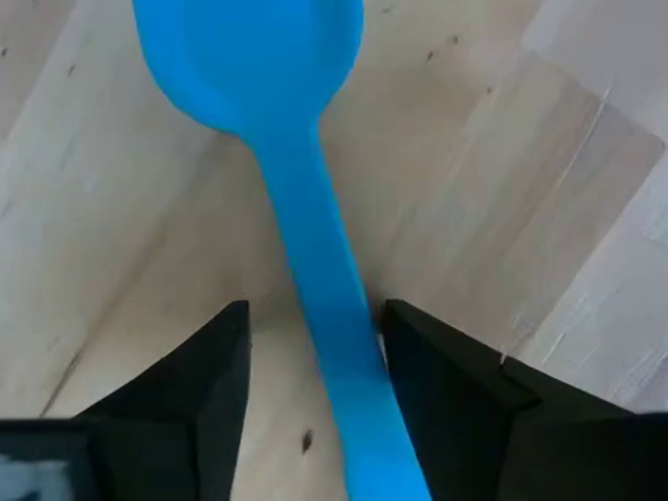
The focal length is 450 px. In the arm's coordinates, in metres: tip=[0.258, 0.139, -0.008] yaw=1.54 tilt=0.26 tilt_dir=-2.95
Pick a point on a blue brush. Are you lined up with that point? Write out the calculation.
Blue brush: pixel (251, 57)
Going straight down, the gripper lands at: (329, 327)
Offset right in the picture ≈ -0.016 m
Offset up in the picture ≈ 0.057 m
Picture right, in the arm's axes = (cos(yaw), sin(yaw)) = (cos(1.54), sin(1.54)) = (0.031, 1.000)
Picture up, in the arm's axes = (-sin(yaw), cos(yaw)) = (-1.000, 0.031)
Move = offset right × picture right + offset up × picture up = -0.016 × (0.031, 1.000) + 0.057 × (-1.000, 0.031) = (-0.057, -0.014) m
Target = tip + move = (0.258, 0.139) + (-0.057, -0.014) = (0.201, 0.125) m
Length of the move = √((-0.057)² + (-0.014)²) = 0.059 m
Lined up (within 0.02 m)? 0.059 ≥ 0.02, so no
